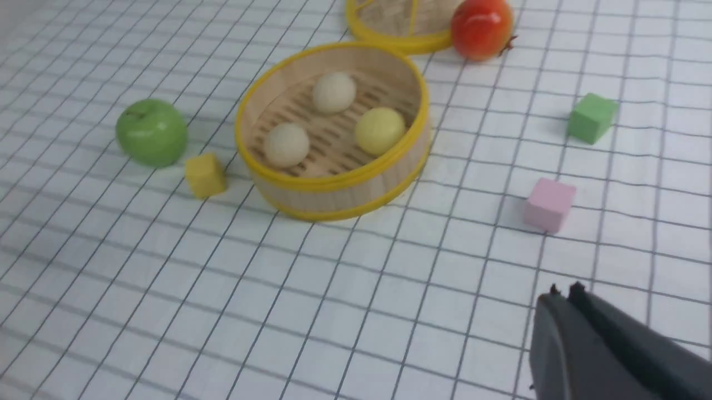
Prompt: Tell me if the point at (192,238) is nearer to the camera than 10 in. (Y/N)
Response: N

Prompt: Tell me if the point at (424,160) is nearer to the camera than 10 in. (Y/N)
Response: N

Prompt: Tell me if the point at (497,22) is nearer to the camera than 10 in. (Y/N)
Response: N

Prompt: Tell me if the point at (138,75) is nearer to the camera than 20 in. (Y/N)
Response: N

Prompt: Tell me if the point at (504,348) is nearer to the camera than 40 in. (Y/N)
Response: Y

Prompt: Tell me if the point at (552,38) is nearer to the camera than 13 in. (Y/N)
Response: N

